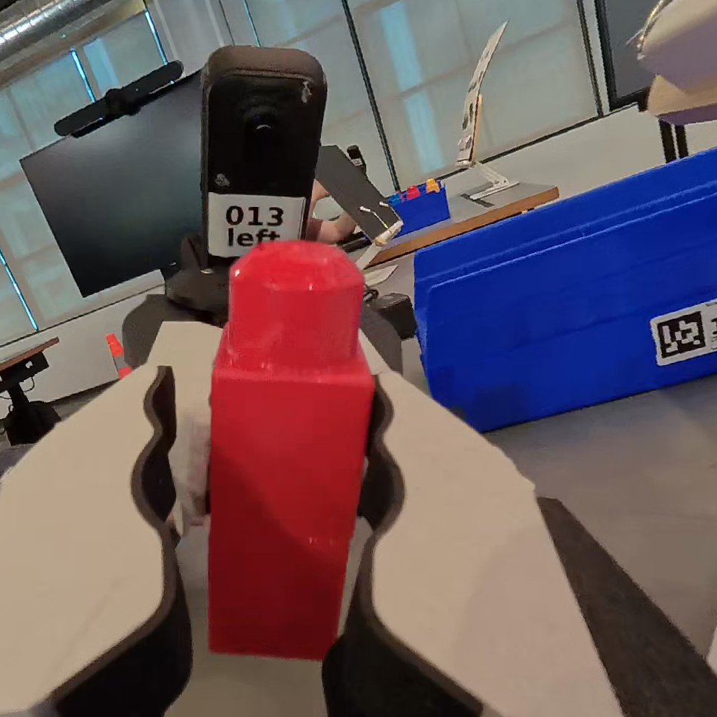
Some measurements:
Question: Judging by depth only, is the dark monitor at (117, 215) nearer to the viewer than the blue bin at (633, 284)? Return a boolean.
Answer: False

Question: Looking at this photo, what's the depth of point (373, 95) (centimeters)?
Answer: Point (373, 95) sits about 502.2 centimeters away.

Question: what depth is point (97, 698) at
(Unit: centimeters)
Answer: Roughly 5.7 centimeters.

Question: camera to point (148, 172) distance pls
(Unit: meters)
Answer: I'd estimate 3.797 meters.

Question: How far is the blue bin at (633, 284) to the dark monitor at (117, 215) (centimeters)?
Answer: That's roughly 402.8 centimeters.

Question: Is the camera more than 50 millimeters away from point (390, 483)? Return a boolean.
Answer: True

